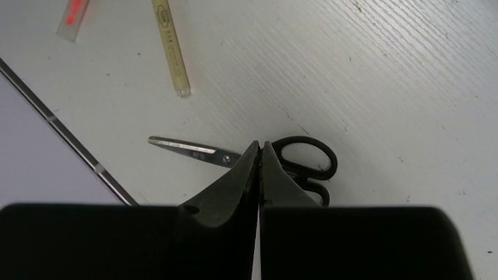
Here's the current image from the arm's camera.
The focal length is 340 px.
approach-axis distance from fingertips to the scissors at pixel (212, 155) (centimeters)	6
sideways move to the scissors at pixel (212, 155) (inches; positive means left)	2
